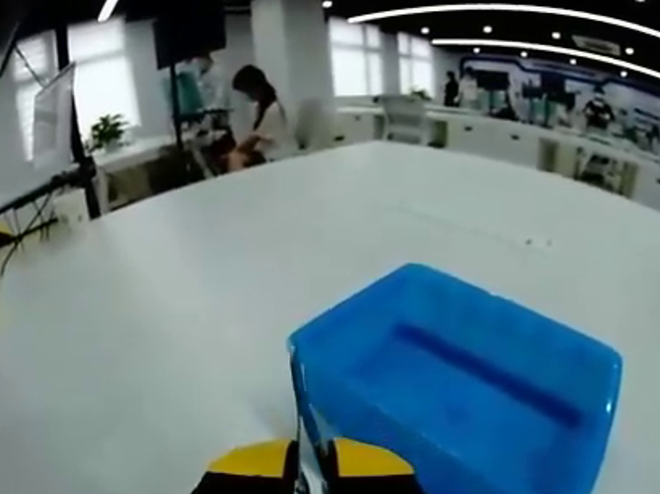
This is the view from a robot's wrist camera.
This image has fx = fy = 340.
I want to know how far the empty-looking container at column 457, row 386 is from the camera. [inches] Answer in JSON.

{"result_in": 7.8}

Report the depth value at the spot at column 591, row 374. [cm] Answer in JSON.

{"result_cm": 15.0}

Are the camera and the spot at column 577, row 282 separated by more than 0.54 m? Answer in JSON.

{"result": false}

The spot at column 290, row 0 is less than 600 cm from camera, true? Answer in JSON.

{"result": true}

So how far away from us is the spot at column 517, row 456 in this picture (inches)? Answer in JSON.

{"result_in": 5.7}

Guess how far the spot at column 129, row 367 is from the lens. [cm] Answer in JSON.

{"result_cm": 22.0}

